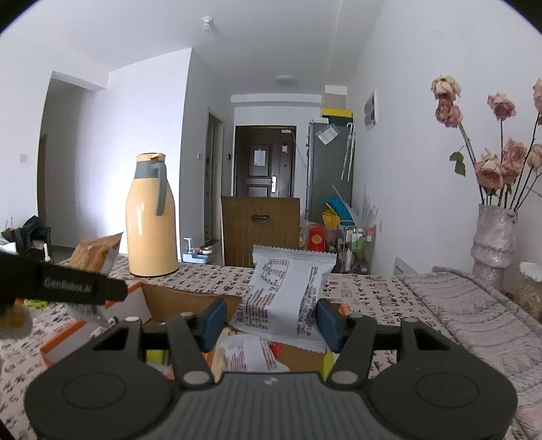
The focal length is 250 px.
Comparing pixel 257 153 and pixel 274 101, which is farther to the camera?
pixel 257 153

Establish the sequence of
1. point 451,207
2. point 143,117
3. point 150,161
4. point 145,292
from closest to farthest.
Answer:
point 145,292
point 150,161
point 451,207
point 143,117

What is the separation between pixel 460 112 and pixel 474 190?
423 millimetres

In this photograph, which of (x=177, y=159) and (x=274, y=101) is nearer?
(x=177, y=159)

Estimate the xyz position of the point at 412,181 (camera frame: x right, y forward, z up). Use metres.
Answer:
(0.794, 1.247, 0.357)

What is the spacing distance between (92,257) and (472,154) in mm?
726

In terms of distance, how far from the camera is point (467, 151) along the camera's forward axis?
2.266 feet

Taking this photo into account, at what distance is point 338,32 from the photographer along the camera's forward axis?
5.844 ft

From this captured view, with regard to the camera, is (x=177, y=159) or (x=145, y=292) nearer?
(x=145, y=292)

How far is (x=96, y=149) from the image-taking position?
260.9 cm

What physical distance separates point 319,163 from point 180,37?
7.517 ft

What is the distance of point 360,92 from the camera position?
2.31 m

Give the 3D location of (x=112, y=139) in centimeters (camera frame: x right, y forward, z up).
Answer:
(-205.5, 256.0, 135.1)

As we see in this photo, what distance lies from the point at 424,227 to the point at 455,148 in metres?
0.44

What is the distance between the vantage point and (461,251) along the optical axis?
0.76 metres

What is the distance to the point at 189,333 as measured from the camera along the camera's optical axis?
79mm

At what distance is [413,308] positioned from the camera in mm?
456

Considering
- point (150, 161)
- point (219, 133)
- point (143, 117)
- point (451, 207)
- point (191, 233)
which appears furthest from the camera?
point (219, 133)

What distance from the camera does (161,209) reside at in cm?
54.3

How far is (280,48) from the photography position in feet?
7.68

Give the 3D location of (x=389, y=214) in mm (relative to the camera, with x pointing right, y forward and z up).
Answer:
(821, 1627, 214)

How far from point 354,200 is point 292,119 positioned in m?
2.52

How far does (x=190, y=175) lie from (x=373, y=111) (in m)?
2.23
